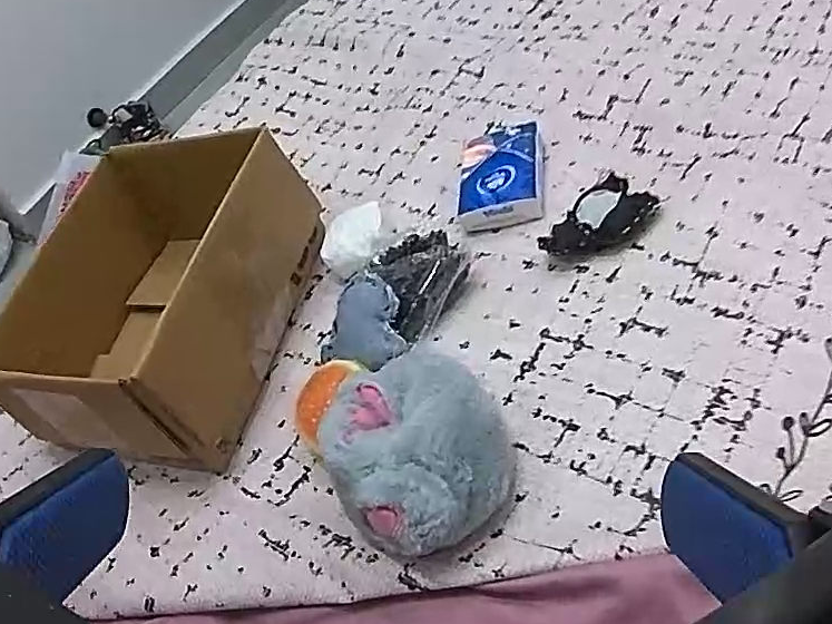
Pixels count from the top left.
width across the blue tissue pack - 53 mm
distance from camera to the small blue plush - 456 mm
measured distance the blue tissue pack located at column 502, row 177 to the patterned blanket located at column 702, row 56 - 184 mm
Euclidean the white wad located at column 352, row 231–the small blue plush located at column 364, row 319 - 88 mm
